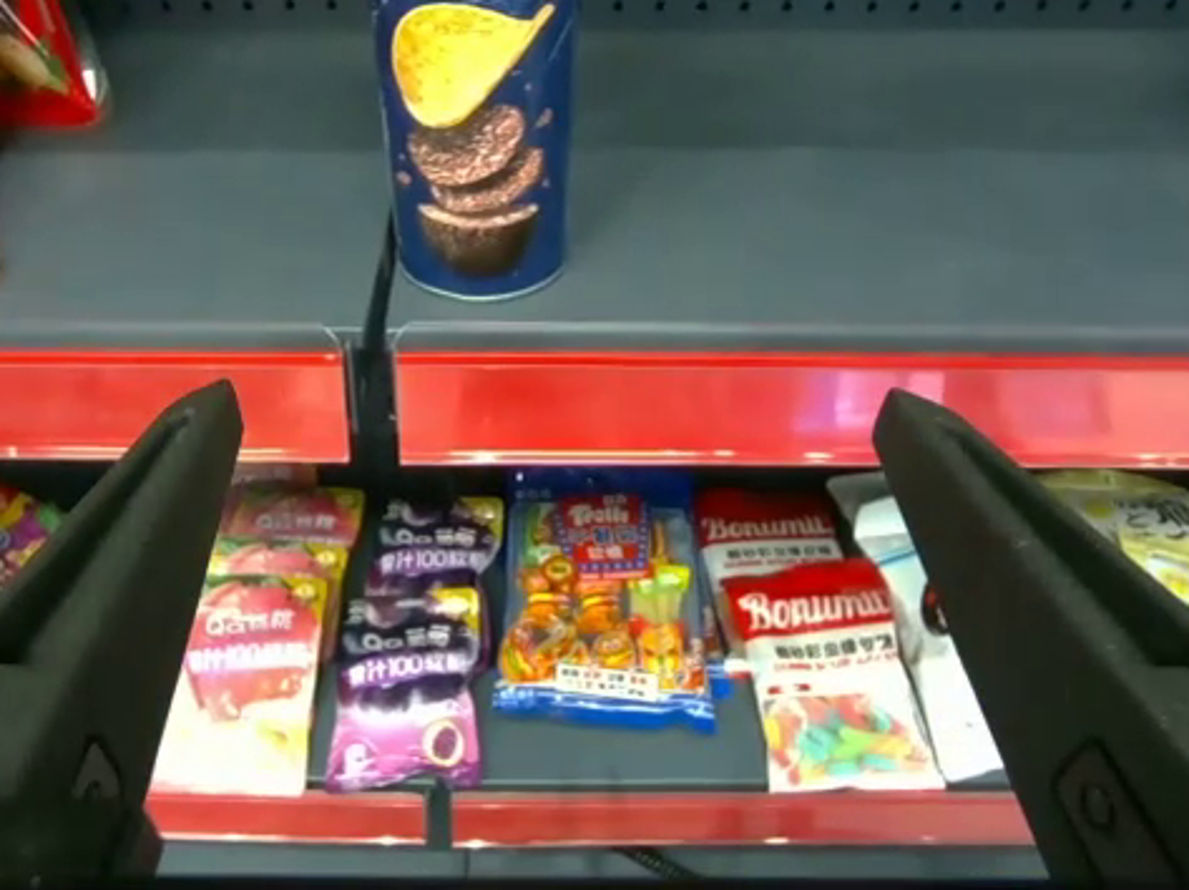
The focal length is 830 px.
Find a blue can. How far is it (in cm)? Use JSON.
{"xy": [471, 38], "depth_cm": 23.4}
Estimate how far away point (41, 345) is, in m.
0.295
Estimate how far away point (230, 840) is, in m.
0.626
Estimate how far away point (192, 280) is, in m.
0.310
